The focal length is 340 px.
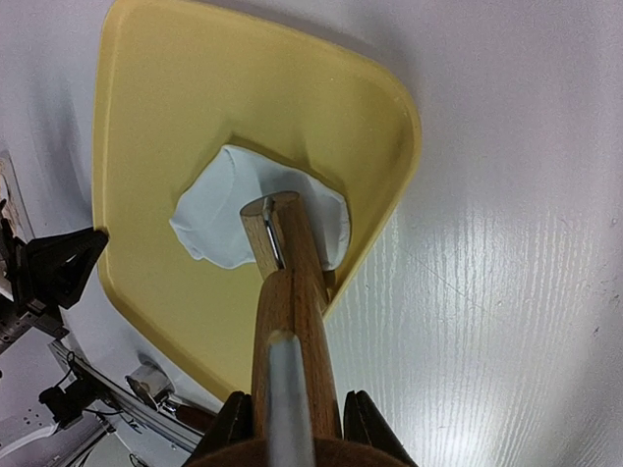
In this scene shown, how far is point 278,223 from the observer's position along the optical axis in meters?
0.139

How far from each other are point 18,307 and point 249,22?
0.935 ft

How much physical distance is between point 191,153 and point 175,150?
0.014m

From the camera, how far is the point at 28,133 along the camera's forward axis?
31.2 centimetres

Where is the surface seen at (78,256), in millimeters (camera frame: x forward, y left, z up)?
(277, 228, -23)

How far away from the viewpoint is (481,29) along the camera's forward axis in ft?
0.334

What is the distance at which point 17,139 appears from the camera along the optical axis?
34.1 cm

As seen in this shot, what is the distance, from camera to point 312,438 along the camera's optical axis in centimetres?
6.1

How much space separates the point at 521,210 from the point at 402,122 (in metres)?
0.063

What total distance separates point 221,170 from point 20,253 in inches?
9.59

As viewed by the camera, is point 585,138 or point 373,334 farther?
point 373,334

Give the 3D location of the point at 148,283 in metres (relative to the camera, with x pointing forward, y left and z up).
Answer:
(0.280, 0.146, -0.045)

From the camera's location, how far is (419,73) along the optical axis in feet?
0.396

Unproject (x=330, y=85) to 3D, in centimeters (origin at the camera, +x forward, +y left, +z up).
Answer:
(13.9, -0.9, 6.5)

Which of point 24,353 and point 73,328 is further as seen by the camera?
point 24,353

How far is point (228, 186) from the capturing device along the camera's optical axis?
0.184 metres

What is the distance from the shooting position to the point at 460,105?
4.69 inches

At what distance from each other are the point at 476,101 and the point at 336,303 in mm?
128

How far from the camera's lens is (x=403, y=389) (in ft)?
0.642

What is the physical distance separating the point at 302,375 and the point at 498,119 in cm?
11.6

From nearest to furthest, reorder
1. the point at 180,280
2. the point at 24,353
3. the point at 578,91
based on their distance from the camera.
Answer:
the point at 578,91 < the point at 180,280 < the point at 24,353

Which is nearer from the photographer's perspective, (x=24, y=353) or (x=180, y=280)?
(x=180, y=280)

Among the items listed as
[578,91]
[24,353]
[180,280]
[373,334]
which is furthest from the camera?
[24,353]
